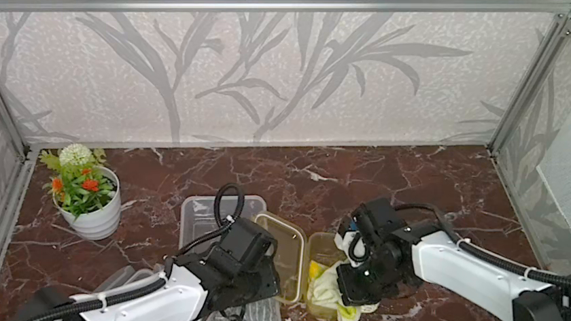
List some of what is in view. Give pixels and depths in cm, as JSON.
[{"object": "white flower pot", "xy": [102, 222], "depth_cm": 101.4}, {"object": "green artificial plant with flowers", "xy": [80, 180], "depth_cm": 94.5}]
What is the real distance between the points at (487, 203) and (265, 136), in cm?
53.7
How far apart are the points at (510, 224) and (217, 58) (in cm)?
73.6
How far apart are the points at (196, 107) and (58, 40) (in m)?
0.333
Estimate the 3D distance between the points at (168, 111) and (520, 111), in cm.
81.9
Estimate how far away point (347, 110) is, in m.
1.204
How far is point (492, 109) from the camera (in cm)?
119.1
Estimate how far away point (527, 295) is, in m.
0.506
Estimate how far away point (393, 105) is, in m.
1.193
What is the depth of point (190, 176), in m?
1.183
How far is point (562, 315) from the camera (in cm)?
52.7
